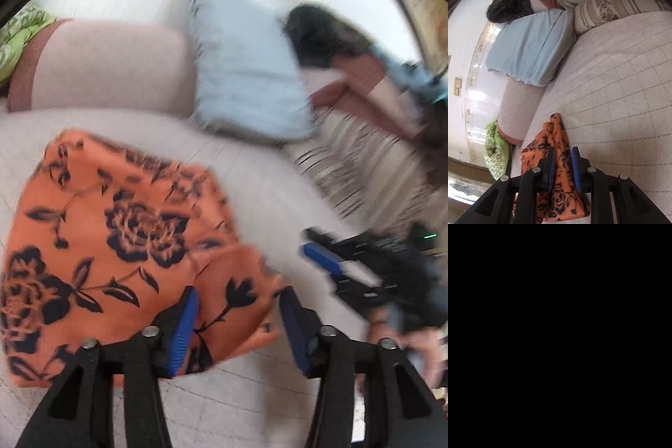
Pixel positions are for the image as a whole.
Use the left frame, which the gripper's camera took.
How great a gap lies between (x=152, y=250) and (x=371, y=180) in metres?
0.601

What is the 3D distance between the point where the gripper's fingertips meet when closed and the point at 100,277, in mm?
100

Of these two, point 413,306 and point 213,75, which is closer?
point 413,306

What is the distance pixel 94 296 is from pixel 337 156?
0.709 meters

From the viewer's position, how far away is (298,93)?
51.9 centimetres

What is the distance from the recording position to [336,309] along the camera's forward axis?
0.300 metres

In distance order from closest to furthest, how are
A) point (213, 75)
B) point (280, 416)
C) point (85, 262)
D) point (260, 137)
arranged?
point (85, 262) → point (280, 416) → point (213, 75) → point (260, 137)

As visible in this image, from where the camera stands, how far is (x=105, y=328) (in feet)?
0.371

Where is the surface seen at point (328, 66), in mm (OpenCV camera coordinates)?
(382, -613, 567)

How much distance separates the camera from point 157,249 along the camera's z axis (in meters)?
0.174

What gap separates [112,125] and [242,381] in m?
0.458

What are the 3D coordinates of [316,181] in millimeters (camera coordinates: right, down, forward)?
(255, -121, 546)

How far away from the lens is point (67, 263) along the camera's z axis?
12.5cm

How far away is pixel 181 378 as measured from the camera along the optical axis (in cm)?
15.2

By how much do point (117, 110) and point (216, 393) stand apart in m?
0.545

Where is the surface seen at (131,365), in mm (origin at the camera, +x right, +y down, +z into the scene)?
(-33, 48, 56)

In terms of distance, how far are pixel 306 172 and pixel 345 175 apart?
133mm

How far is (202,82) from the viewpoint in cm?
38.0

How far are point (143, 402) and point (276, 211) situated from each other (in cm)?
37.9

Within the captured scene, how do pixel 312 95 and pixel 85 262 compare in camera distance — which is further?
pixel 312 95

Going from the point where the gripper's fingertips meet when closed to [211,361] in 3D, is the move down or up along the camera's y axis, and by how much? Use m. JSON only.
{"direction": "down", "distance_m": 0.057}

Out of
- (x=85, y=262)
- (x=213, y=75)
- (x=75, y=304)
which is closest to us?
(x=75, y=304)

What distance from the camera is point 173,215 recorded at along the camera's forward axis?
20.8cm

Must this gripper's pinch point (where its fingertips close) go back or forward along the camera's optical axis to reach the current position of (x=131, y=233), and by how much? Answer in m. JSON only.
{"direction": "forward", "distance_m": 0.043}

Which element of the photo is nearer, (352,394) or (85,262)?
(352,394)

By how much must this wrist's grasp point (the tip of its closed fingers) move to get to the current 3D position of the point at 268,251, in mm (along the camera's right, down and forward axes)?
(60, 0, 188)

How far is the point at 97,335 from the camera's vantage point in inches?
4.24
